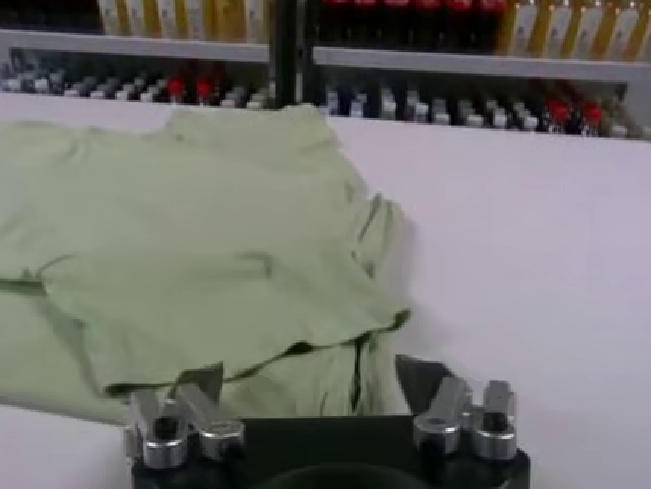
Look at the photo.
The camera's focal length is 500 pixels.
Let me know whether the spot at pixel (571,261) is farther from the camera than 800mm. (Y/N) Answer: N
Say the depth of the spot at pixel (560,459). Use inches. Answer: Approximately 9.0in
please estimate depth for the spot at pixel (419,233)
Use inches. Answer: Approximately 15.1in
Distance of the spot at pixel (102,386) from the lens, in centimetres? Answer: Approximately 23.8cm
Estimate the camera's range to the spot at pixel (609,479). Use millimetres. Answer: Approximately 221mm
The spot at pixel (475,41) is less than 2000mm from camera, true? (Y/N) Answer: Y
